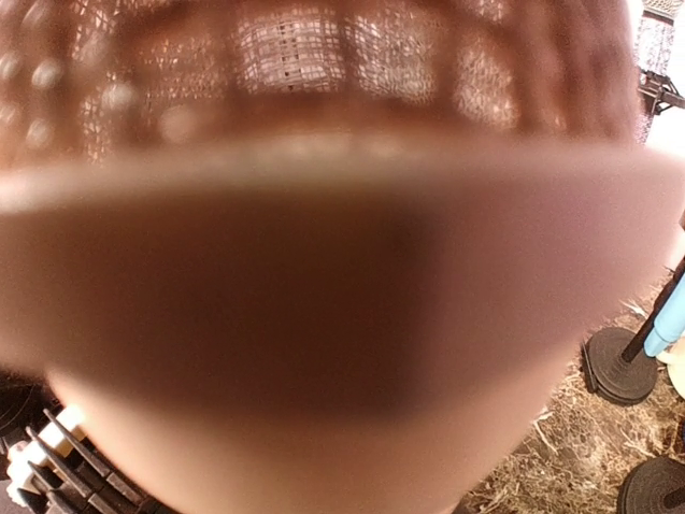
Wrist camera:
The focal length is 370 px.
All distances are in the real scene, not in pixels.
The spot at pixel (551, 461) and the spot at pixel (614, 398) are 0.11 metres apart.
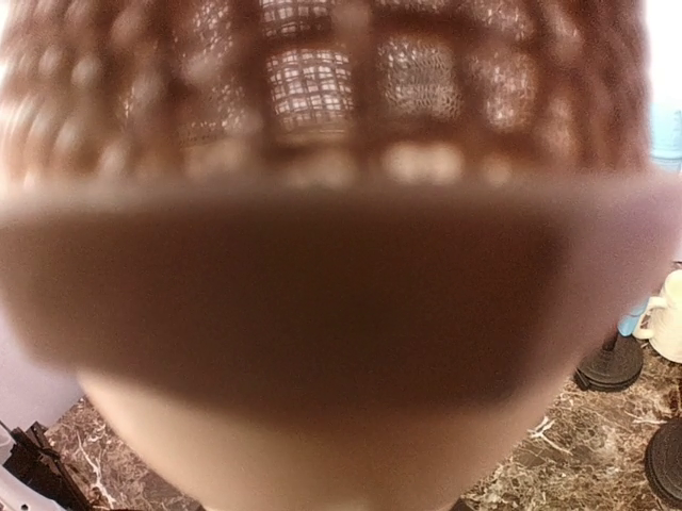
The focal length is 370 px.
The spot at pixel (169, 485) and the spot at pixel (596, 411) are 0.52 metres apart.
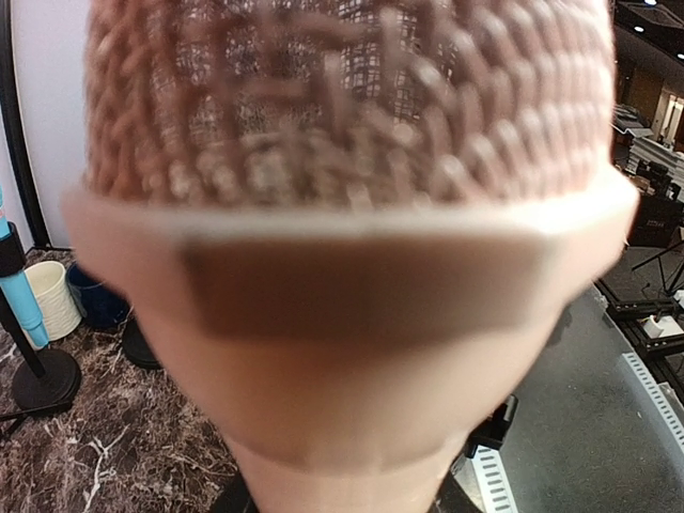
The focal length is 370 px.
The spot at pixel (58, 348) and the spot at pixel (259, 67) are 0.55 metres apart.
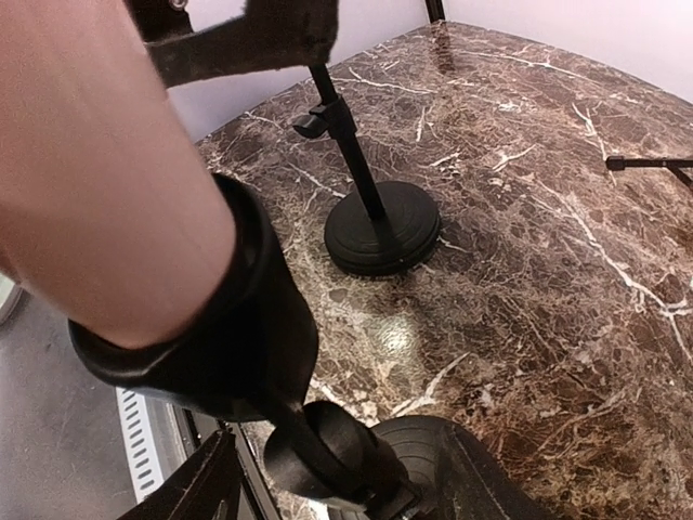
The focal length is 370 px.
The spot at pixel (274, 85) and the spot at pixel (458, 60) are 0.36 metres apart.
